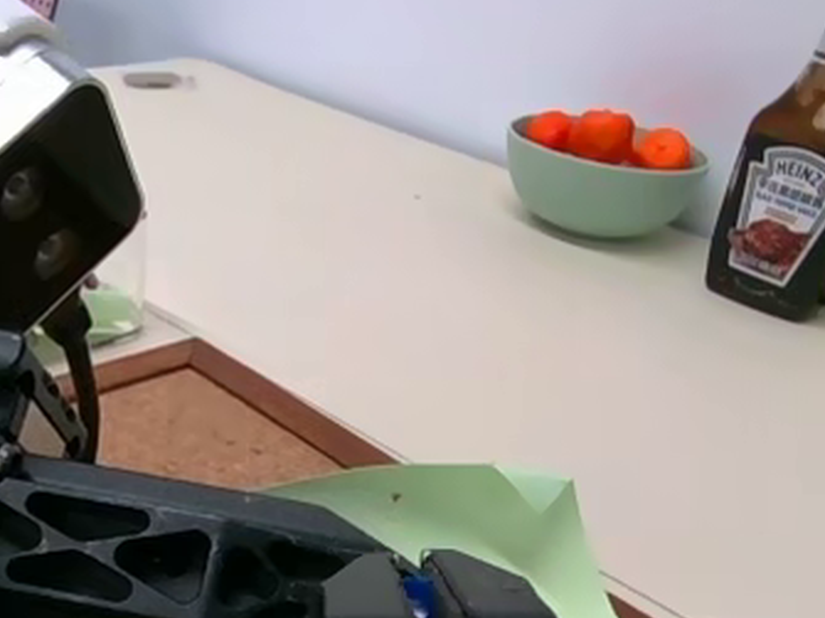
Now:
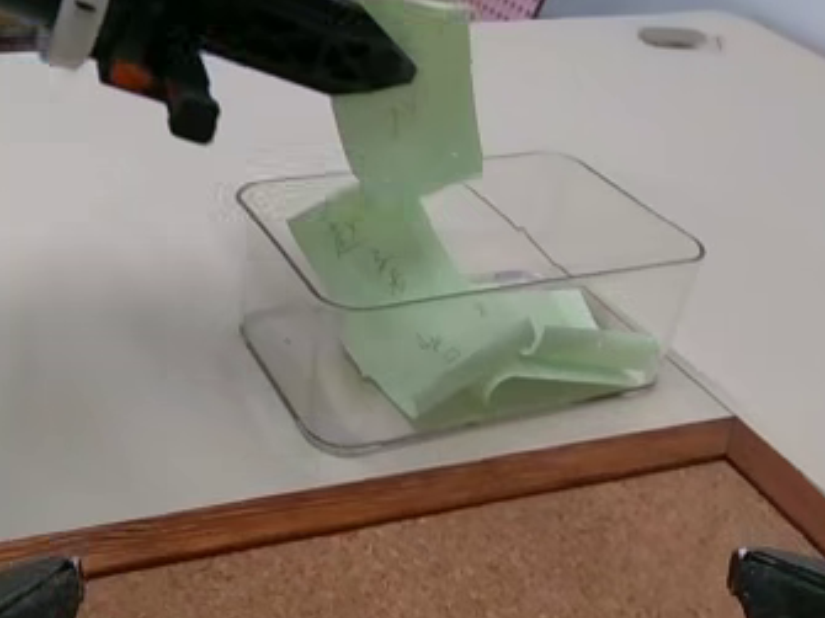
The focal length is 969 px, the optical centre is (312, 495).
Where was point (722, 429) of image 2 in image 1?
[186, 347]
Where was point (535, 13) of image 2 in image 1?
hidden
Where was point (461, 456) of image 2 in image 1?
out of view
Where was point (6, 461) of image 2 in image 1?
out of view
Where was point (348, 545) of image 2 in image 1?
out of view
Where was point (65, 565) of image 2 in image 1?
on the gripper
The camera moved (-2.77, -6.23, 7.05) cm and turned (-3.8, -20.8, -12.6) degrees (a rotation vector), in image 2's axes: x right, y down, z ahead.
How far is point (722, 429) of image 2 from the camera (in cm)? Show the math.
Same point in image 1: (186, 347)
Lens distortion: small
Without the rotation = (186, 347) rotated by (3.8, 20.8, 12.6) degrees = (585, 290)
Disparity in y = 290 − 429 = -139 px
Pixels from centre = 290 − 495 = -205 px
Depth = (focal length × move down − pixels from centre × move ahead) / disparity = (969 × (-6.23) − (-205) × 7.05) / (-139) = (-6036.87 − (-1445.25)) / (-139) = -4591.62 / (-139) = 33.0 cm
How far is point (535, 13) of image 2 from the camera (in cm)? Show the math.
Same point in image 1: hidden, so can't triangulate
Depth by eye ≈ 92.5 cm
